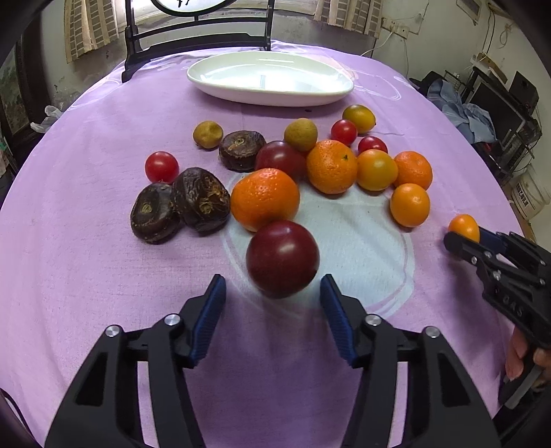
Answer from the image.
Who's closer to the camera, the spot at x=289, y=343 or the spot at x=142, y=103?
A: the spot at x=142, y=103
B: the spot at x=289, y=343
B: the spot at x=289, y=343
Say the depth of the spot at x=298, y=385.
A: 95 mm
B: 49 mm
A: 95 mm
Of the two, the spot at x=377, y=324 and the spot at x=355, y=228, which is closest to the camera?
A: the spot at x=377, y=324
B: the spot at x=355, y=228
A: the spot at x=377, y=324
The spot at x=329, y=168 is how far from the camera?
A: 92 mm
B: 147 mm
B: 147 mm
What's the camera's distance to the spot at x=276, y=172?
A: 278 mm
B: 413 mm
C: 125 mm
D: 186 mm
C: 125 mm
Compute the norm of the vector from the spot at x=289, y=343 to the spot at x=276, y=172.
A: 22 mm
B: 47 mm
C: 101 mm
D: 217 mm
C: 101 mm
